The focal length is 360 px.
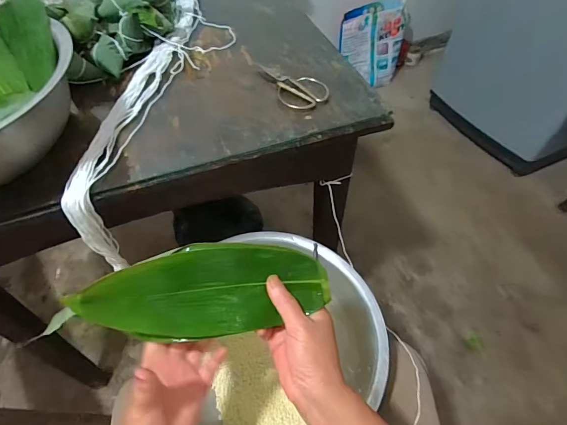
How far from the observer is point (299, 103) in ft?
1.867

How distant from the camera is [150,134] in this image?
52.5 cm

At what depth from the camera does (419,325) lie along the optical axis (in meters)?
1.206

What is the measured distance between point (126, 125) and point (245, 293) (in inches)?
13.03

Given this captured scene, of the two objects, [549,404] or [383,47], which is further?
[383,47]

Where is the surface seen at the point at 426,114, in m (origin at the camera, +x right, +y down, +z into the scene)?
(0.628, -0.434, 1.661)

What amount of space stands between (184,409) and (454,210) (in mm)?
1461

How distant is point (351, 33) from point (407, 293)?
1.173 m

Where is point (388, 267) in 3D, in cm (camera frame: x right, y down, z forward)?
(35.5, 19.0, 127.6)

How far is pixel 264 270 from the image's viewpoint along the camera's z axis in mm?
391

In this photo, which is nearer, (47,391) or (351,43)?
(47,391)

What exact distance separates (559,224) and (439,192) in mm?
413

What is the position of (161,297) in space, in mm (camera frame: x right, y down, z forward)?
(-127, 88, 359)

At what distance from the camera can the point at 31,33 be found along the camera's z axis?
48.6 cm

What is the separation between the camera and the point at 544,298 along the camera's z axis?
1.349 m

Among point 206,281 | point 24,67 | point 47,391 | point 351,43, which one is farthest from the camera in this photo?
point 351,43

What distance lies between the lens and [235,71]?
62.1 centimetres

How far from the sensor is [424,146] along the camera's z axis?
5.464 ft

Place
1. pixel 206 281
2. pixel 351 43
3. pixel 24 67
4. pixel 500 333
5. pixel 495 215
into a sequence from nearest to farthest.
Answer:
pixel 206 281, pixel 24 67, pixel 500 333, pixel 495 215, pixel 351 43

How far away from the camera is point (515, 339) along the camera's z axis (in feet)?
3.751

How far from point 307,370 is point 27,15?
61.3cm

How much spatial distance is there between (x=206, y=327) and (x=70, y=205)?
25.2cm

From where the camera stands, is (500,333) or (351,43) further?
(351,43)
